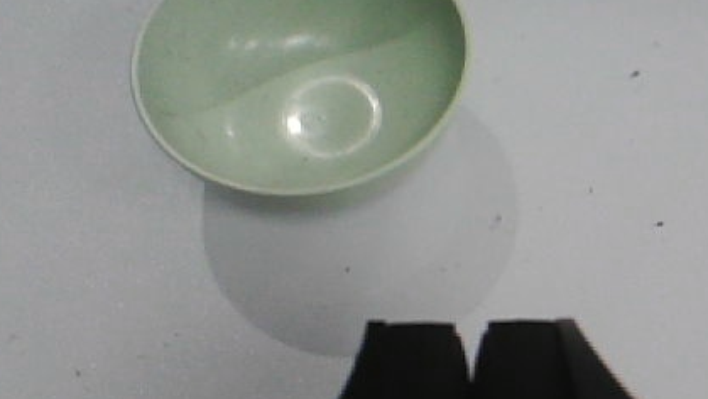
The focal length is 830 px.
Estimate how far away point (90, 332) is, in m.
0.332
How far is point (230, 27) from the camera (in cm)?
39.1
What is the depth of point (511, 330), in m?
0.112
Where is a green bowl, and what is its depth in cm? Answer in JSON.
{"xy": [298, 68], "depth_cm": 39.9}
